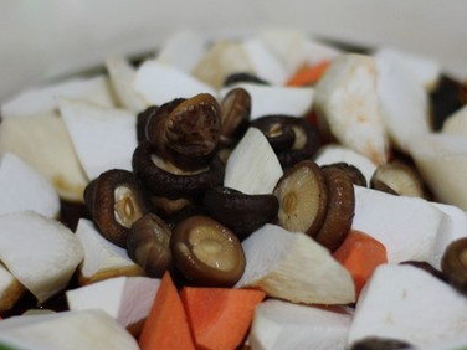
Input: How long is the shiitake mushroom located at <337, 209> in reality? Answer in millimetres. Just the number.
Output: 31
Input: Distance from the shiitake mushroom located at <337, 209> to the cubed white vegetable located at <75, 334>? Answer in millimetres. Just the number.
Output: 108
